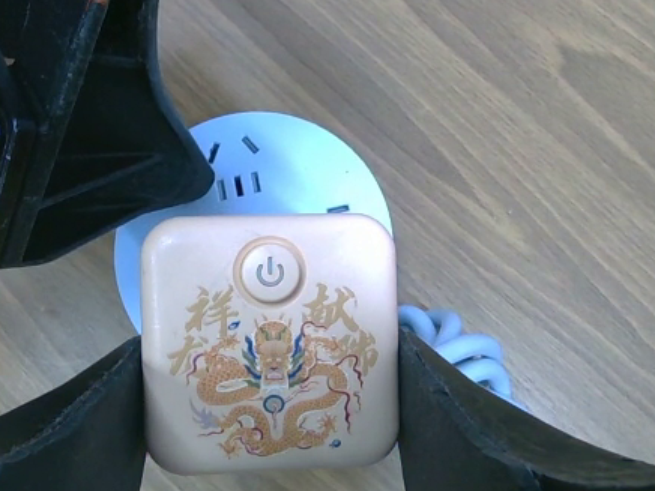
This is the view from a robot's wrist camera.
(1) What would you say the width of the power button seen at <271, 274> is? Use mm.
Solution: 12
